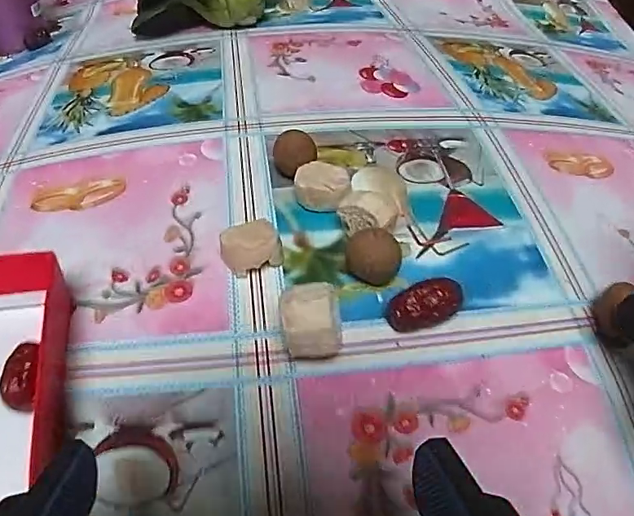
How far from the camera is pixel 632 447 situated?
0.513ft

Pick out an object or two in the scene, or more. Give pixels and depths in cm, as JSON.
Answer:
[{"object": "tablecloth", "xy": [462, 400], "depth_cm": 17.0}]

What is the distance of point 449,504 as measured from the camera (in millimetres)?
89

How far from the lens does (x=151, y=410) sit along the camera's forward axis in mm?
161

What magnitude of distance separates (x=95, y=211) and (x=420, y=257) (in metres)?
0.155

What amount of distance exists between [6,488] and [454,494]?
14.1cm

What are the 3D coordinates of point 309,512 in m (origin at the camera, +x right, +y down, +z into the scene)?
(-0.001, 0.078, 0.140)

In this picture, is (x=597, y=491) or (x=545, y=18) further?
(x=545, y=18)

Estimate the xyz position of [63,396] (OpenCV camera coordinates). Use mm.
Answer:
(-91, 49, 159)

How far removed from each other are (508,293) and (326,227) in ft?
0.280

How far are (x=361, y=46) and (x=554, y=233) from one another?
0.211 meters

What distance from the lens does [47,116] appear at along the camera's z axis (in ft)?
0.965

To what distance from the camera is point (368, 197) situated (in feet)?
0.681

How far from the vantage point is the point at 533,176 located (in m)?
0.261

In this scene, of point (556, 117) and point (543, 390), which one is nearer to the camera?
point (543, 390)

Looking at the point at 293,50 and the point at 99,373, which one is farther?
the point at 293,50

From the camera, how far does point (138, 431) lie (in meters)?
0.155

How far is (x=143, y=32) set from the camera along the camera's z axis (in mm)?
375
